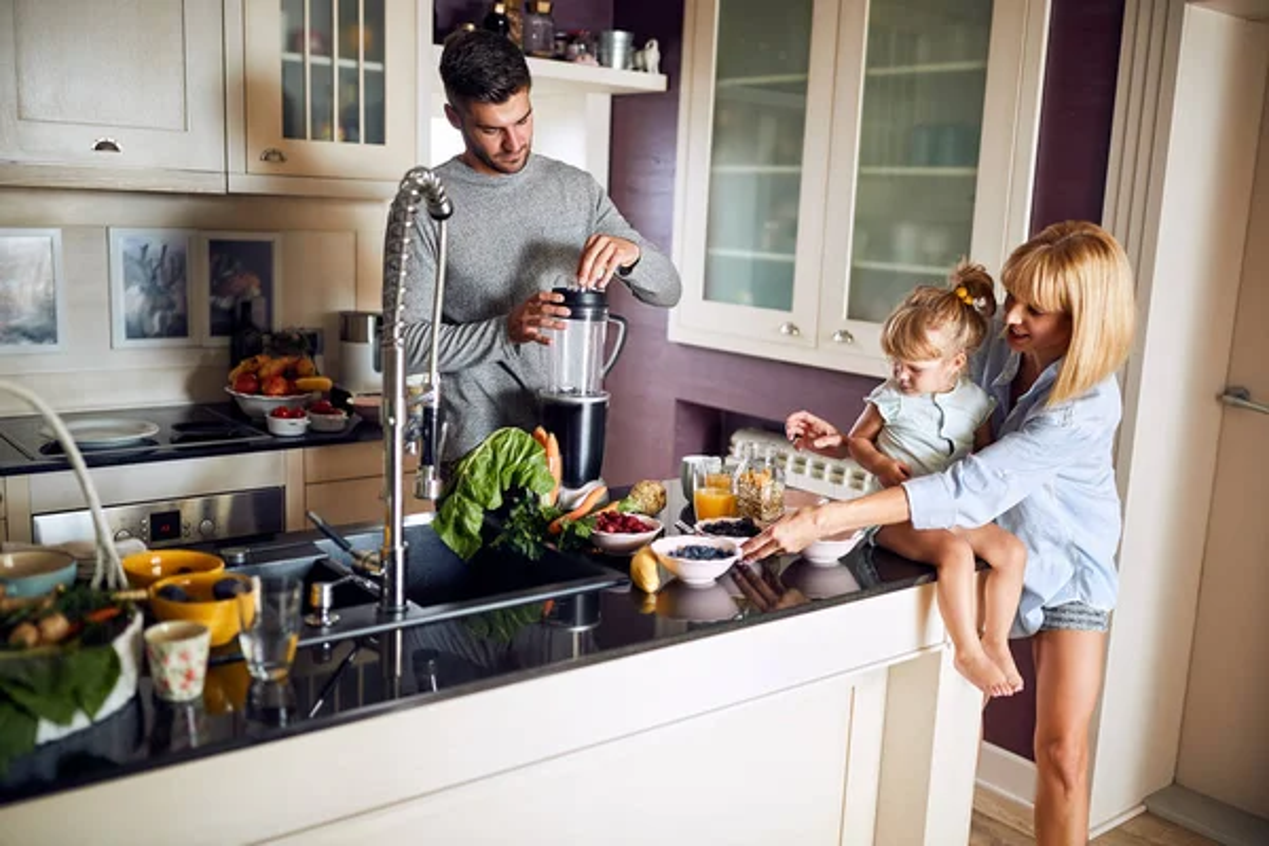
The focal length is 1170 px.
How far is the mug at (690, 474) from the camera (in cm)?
210.7
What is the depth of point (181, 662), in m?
1.22
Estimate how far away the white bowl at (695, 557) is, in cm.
169.8
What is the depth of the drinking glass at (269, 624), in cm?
127.3
